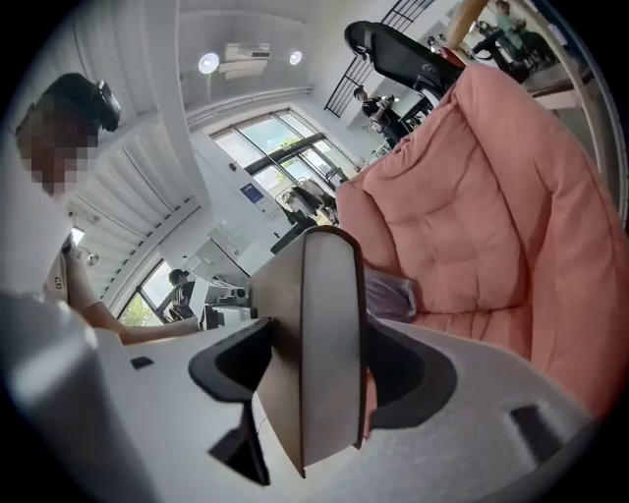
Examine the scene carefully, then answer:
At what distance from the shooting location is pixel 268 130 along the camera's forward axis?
156.56 inches

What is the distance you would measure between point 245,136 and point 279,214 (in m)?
2.913

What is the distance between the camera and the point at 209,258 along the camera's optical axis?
2041 mm

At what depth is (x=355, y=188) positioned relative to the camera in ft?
1.799

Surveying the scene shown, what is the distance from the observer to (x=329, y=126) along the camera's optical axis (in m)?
4.672

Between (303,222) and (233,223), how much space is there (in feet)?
4.634

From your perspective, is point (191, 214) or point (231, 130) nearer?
point (191, 214)

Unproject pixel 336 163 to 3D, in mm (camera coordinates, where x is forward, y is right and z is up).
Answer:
(4609, 688, 2776)

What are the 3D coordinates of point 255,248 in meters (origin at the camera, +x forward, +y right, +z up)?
(2.369, -1.019, -0.037)

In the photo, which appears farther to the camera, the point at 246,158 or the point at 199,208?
the point at 246,158

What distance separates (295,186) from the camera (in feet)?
11.437

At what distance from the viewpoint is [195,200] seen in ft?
7.970

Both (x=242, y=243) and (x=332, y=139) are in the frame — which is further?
(x=332, y=139)

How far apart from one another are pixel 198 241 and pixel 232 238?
853mm

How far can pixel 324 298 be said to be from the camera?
7.6 cm

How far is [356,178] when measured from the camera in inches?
21.93

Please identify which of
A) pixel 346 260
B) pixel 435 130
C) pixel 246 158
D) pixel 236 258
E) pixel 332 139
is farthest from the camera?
pixel 332 139

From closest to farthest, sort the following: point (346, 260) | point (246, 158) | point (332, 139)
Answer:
point (346, 260)
point (246, 158)
point (332, 139)

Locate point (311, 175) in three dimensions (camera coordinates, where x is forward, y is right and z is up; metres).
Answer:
(4.142, -0.151, 2.085)

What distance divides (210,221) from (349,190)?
2.991 meters

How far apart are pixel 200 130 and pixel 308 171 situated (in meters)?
3.393

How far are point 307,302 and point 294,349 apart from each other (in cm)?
2.6

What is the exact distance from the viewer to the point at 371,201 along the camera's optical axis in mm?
510
